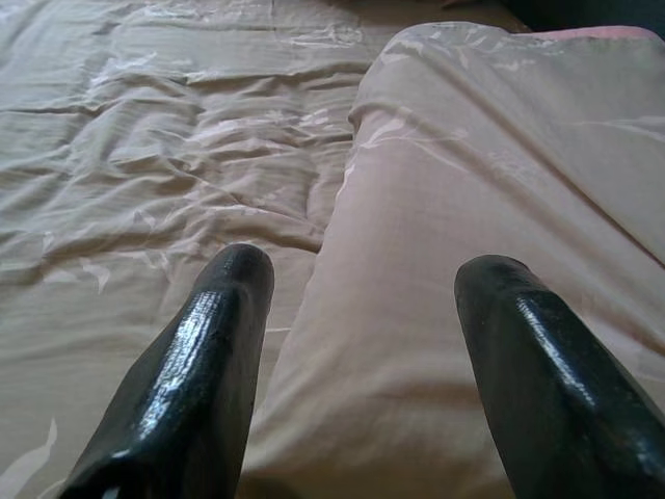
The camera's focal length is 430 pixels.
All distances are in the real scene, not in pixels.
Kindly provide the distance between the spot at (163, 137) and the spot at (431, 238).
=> It comes to 38.8 centimeters.
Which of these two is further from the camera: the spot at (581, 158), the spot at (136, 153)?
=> It's the spot at (136, 153).
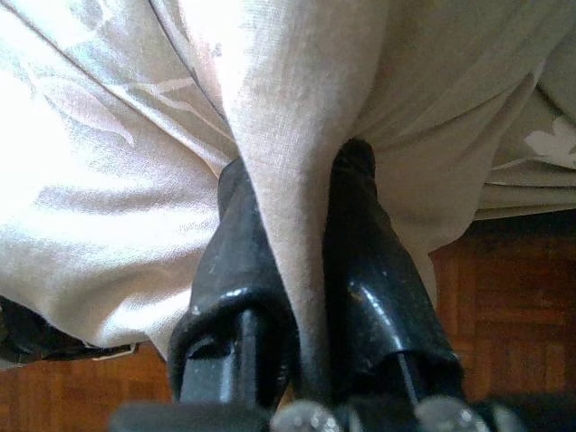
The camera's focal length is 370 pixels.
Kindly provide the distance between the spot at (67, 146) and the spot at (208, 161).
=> It comes to 3.8 centimeters.
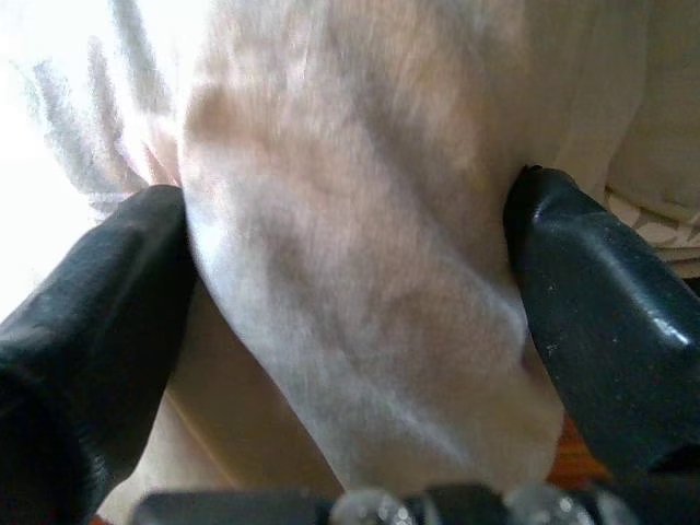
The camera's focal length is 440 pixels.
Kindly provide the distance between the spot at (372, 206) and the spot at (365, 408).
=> It comes to 3.5 centimeters.
